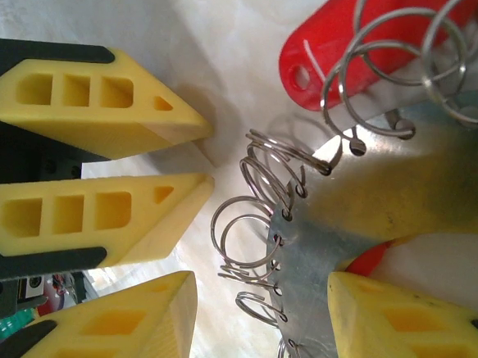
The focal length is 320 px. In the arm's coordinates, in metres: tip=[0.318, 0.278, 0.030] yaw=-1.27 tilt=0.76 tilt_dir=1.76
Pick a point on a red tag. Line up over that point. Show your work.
Red tag: pixel (326, 32)
Going straight down, the gripper lands at: (296, 262)
Error right in the image ≈ 0.006 m
Error up in the image ≈ 0.068 m
Image right, in the arm's axes = (cos(yaw), sin(yaw)) = (cos(-1.27), sin(-1.27)) = (0.296, -0.955)
Image up, in the arm's axes = (-sin(yaw), cos(yaw)) = (0.955, 0.296)
Move = error right · image right + error up · image up = 0.006 · (0.296, -0.955) + 0.068 · (0.955, 0.296) = (0.067, 0.014) m
Goal = tip + move = (0.318, 0.278) + (0.067, 0.014) = (0.385, 0.292) m
Length of the move = √(0.067² + 0.014²) = 0.068 m
Already lined up (within 0.02 m)? 0.068 ≥ 0.02, so no
